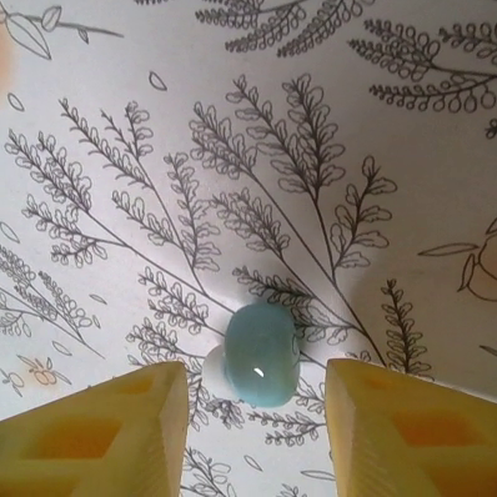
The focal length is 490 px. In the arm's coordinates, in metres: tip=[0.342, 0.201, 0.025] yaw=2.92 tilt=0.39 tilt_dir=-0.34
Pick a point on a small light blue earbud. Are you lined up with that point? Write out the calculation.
Small light blue earbud: pixel (254, 369)
Going straight down, the gripper lands at: (259, 378)
Offset right in the image ≈ -0.002 m
Offset up in the image ≈ 0.003 m
Image right, in the arm's axes = (cos(yaw), sin(yaw)) = (cos(2.92), sin(2.92)) = (-0.976, 0.220)
Image up, in the arm's axes = (-sin(yaw), cos(yaw)) = (-0.220, -0.976)
Move = offset right · image right + offset up · image up = -0.002 · (-0.976, 0.220) + 0.003 · (-0.220, -0.976) = (0.001, -0.003) m
Goal = tip + move = (0.342, 0.201) + (0.001, -0.003) = (0.343, 0.198) m
Length of the move = √(0.001² + (-0.003)²) = 0.003 m
Lined up (within 0.02 m)? 0.003 < 0.02, so yes
